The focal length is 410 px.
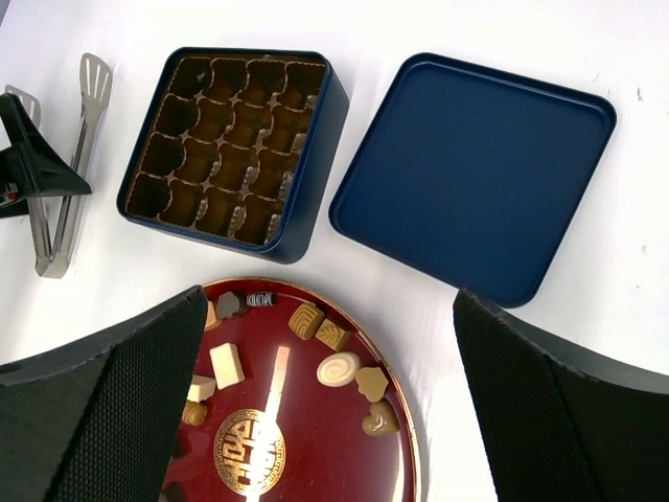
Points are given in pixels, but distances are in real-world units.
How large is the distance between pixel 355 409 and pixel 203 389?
0.14m

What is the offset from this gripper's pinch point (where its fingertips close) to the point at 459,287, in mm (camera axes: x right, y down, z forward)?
(102, 11, 179)

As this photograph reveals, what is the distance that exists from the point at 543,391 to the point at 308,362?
0.927ft

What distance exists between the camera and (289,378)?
0.35 m

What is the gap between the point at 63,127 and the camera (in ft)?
1.74

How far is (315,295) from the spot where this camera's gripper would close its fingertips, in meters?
0.19

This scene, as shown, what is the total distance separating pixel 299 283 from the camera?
0.38 meters

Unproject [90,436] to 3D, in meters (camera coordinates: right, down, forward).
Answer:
(-0.049, 0.037, 0.080)

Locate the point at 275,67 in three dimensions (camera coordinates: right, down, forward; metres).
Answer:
(-0.056, -0.170, 0.379)

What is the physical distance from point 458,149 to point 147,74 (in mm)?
391

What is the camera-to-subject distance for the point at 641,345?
0.934ft

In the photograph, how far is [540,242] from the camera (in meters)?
0.32

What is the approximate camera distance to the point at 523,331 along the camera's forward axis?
4.09 inches

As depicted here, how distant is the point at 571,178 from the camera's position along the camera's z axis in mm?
323

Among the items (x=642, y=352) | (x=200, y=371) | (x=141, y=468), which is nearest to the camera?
(x=141, y=468)

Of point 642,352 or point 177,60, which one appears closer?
point 642,352

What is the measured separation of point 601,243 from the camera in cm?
30.6

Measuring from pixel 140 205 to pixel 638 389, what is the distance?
1.382ft

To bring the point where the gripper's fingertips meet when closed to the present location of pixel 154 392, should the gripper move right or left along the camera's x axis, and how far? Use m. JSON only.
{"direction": "left", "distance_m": 0.045}

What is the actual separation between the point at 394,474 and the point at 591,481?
0.27 metres

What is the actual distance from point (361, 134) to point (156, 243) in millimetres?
245

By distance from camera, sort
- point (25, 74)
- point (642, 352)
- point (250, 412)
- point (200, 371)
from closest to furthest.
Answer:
point (642, 352) < point (250, 412) < point (200, 371) < point (25, 74)

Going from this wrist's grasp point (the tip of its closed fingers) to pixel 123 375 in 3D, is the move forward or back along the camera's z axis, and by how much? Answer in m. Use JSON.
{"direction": "back", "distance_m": 0.057}

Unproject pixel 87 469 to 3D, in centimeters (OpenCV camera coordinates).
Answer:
(-4.9, 4.3, 8.0)

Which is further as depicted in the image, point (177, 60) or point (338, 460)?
point (177, 60)

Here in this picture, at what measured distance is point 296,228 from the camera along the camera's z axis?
1.150 ft

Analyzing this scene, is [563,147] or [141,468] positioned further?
[563,147]
